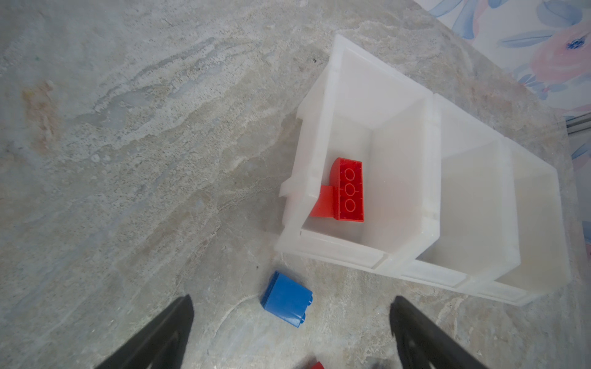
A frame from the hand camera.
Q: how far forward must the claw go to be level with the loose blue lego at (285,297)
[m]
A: 0.062 m
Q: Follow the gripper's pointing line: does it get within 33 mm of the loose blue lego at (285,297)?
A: no
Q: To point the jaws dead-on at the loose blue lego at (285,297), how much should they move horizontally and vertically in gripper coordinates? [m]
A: left by 0.006 m, down by 0.079 m
